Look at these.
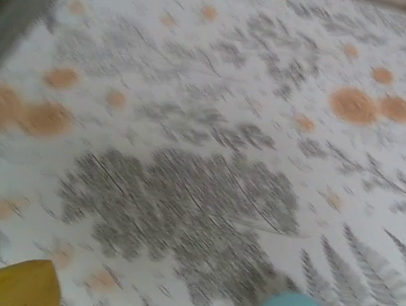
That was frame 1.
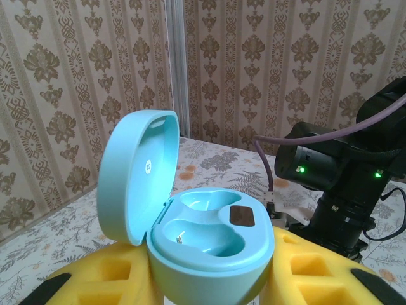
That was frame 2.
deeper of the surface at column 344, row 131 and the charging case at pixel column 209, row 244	surface at column 344, row 131
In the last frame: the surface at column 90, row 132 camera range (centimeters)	61
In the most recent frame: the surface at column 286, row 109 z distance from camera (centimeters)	72
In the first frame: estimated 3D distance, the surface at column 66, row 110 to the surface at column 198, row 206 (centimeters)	12
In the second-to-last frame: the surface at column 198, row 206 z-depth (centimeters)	26
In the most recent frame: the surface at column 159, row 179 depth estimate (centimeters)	10
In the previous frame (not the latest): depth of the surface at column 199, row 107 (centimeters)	30
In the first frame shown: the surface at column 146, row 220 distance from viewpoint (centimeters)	25
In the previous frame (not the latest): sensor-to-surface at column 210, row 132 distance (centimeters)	29
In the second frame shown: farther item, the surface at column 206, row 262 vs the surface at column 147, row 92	surface at column 147, row 92
